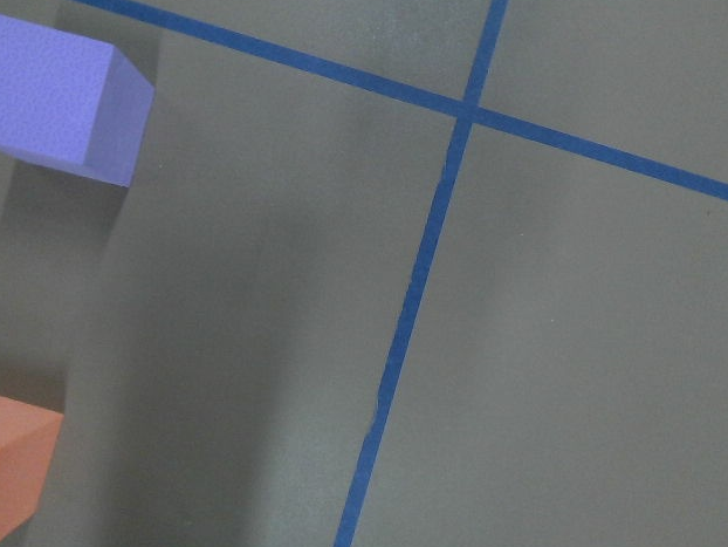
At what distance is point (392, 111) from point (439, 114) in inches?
1.11

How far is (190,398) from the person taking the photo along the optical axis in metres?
0.316

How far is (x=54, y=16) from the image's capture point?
311mm

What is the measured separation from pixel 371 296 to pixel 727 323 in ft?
0.730

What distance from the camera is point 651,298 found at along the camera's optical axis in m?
0.332

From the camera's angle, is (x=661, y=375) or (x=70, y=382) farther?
(x=661, y=375)

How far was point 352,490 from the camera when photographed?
0.322 metres

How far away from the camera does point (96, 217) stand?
0.312 metres

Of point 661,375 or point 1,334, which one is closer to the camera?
point 1,334

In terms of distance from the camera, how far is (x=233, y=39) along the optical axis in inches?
12.48

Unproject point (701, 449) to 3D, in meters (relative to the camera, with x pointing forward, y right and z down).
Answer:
(0.334, 0.209, 0.109)

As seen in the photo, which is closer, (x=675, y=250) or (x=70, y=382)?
(x=70, y=382)

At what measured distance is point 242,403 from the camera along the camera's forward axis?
1.041ft

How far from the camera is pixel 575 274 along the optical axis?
1.079ft

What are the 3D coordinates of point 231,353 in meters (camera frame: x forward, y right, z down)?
(0.317, -0.078, 0.047)

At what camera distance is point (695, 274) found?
0.333m

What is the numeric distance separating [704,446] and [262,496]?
27.2cm

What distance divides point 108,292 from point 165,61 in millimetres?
139

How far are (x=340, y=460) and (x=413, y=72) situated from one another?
23.6 cm

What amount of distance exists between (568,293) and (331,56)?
20.1 cm

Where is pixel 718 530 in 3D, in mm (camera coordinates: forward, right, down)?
(335, 221, 160)
